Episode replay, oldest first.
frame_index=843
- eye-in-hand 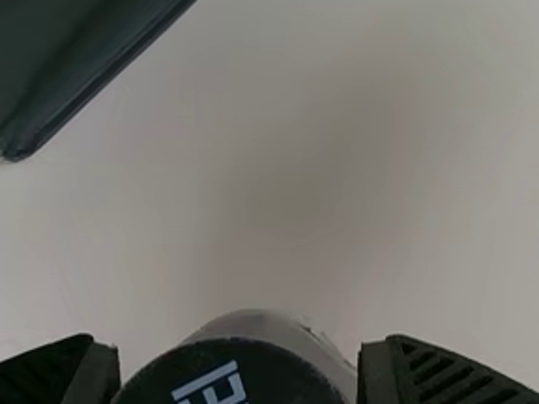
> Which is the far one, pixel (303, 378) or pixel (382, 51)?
Pixel (382, 51) is the farther one.
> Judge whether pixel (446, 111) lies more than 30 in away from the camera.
No
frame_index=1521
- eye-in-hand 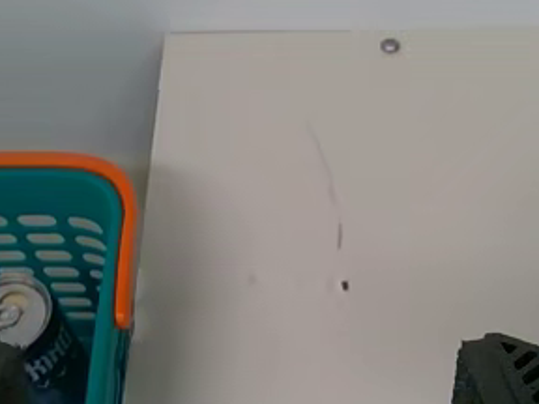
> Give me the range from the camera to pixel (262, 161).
Roughly 19.7 in from the viewpoint.
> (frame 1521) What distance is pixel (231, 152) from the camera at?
I'd estimate 20.0 in.
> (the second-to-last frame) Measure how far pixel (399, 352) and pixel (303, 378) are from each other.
Estimated: 0.9 in.
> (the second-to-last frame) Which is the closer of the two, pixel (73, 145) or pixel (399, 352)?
pixel (399, 352)
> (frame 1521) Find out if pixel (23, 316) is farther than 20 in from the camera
No
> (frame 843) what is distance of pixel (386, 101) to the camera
It's about 13.8 in away.
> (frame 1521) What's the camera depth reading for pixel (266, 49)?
About 22.1 in.
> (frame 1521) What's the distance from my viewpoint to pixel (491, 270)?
It's roughly 17.4 in from the lens.
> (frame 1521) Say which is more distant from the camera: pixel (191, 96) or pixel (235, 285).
Pixel (191, 96) lies farther out.
